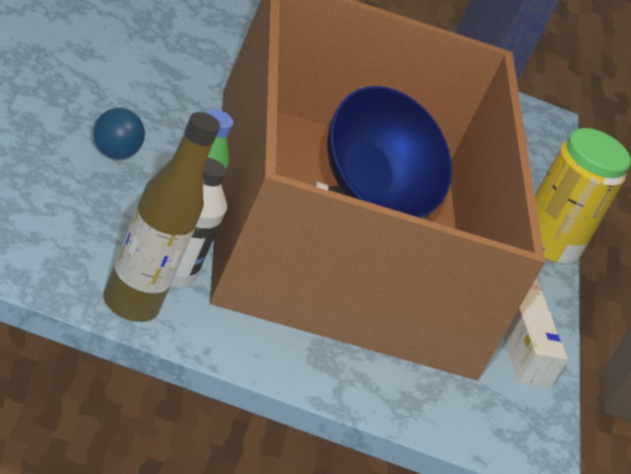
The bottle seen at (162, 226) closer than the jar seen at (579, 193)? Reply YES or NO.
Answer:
YES
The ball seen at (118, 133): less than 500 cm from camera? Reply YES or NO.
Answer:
YES
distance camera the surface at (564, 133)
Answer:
About 252 cm
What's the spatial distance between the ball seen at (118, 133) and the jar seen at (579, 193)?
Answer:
About 53 cm
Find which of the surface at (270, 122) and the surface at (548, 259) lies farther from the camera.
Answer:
The surface at (548, 259)
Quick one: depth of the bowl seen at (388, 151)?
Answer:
About 218 cm
